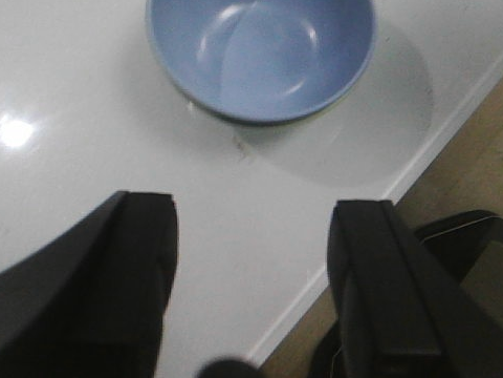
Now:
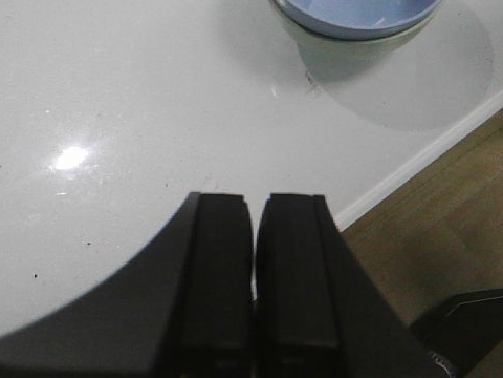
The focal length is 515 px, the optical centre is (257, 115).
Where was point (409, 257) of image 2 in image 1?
hidden
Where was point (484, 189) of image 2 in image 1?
hidden
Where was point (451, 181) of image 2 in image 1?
hidden
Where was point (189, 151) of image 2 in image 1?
hidden
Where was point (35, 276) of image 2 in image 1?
out of view
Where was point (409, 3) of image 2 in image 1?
[332, 42]
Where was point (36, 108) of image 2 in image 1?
out of view
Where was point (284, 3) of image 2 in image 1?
[190, 93]
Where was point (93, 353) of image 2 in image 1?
on the gripper
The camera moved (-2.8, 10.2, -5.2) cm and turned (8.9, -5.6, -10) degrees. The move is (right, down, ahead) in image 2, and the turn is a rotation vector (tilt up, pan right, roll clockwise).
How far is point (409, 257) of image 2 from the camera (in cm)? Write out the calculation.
Match in image 1: hidden, so can't triangulate
Depth by eye ≈ 109.0 cm
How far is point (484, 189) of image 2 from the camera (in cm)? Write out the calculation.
Match in image 1: hidden, so can't triangulate
Depth by eye ≈ 114.8 cm
